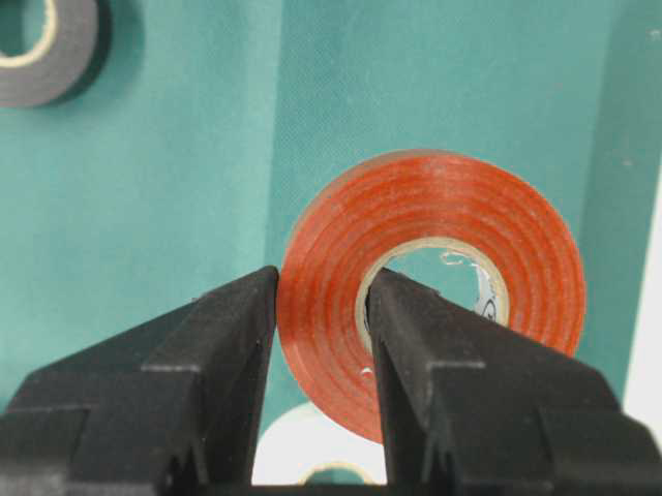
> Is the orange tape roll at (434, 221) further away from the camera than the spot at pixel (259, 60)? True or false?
False
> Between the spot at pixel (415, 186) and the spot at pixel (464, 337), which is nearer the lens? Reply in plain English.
Pretty sure it's the spot at pixel (464, 337).
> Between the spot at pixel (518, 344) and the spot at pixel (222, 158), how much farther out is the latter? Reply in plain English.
Looks like 16.9 centimeters.
